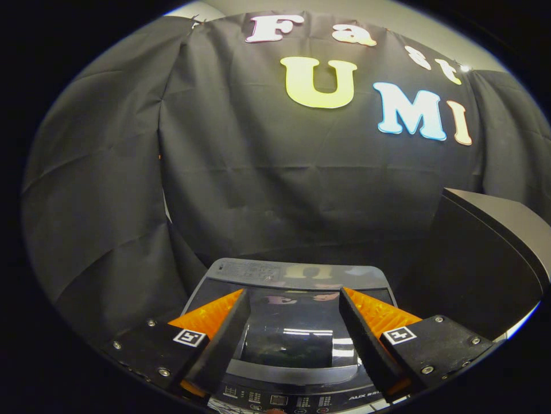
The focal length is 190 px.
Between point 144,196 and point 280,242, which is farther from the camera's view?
point 280,242

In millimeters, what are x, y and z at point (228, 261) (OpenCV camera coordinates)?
(-105, 134, 387)

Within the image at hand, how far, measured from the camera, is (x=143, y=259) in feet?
1.730

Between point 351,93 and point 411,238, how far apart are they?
0.802 meters

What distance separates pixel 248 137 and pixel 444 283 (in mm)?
725

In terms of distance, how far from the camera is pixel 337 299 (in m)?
0.283

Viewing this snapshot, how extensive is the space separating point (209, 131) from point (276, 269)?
22.24 inches

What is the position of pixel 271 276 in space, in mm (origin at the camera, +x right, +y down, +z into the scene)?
(-11, 156, 345)

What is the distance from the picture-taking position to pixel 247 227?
2.388ft

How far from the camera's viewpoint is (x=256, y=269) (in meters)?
0.363

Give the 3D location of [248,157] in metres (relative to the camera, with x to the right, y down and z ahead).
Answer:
(-0.101, -0.203, 0.656)

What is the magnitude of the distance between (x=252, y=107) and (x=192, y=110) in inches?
8.89

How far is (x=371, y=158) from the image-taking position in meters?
0.647

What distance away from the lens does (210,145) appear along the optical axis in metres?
0.614

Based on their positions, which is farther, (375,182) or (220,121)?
(375,182)

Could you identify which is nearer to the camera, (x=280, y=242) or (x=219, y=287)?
(x=219, y=287)

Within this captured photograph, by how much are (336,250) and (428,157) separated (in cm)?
65.0

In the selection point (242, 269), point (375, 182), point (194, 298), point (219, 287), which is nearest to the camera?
point (194, 298)

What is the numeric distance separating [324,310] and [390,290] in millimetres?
133

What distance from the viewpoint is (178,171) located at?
1.981 feet

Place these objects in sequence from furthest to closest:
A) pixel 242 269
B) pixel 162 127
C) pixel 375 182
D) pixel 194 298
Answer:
1. pixel 375 182
2. pixel 162 127
3. pixel 242 269
4. pixel 194 298

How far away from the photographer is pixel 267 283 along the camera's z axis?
329mm

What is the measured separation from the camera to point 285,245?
2.516 feet
